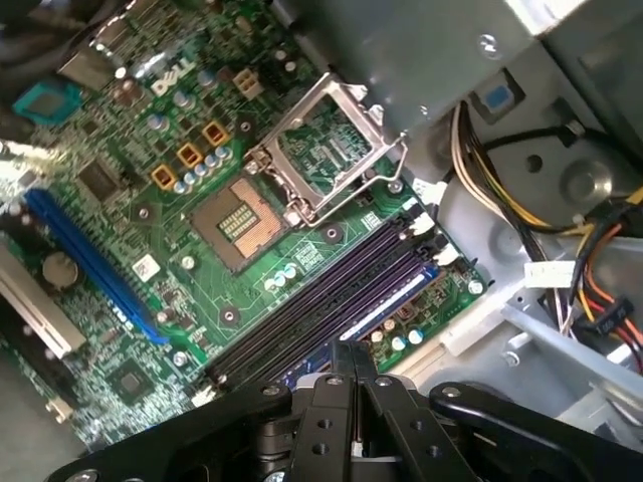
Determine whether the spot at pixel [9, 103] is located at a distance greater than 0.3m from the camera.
no
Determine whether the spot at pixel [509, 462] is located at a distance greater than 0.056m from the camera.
yes
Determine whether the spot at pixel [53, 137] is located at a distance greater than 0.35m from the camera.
no
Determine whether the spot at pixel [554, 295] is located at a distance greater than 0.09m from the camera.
yes
